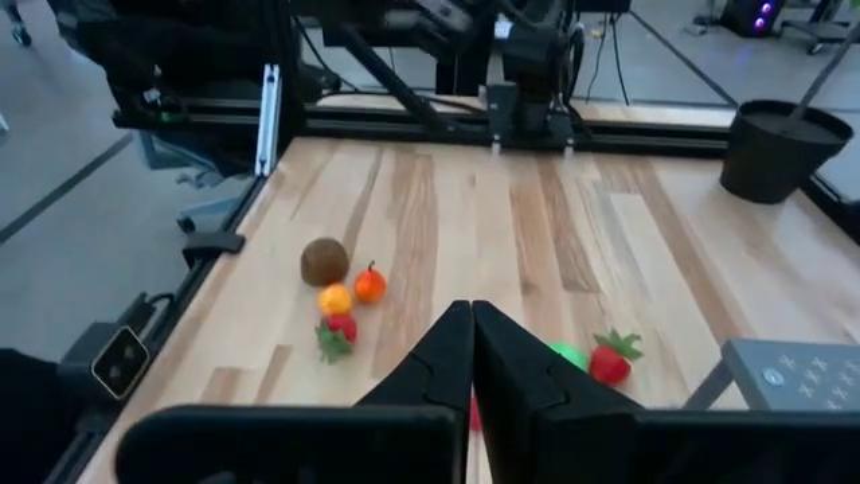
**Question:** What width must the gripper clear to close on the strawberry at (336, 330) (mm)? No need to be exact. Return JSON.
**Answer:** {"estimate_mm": 33}

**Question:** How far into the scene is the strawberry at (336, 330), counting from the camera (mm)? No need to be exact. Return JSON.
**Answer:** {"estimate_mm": 366}

